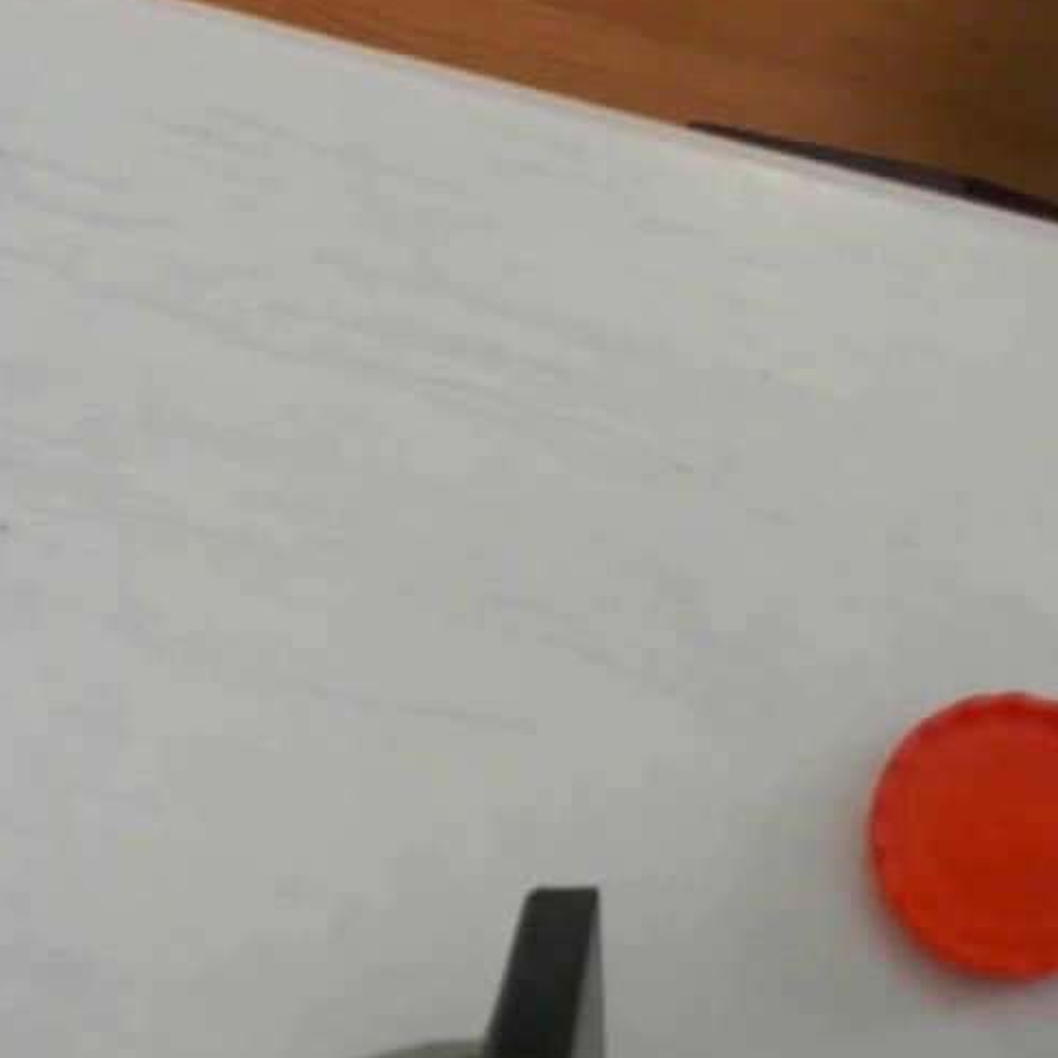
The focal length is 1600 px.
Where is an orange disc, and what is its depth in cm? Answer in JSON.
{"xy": [1006, 819], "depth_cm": 17.9}
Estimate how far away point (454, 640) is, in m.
0.19
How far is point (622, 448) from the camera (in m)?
0.19
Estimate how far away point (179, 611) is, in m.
0.18
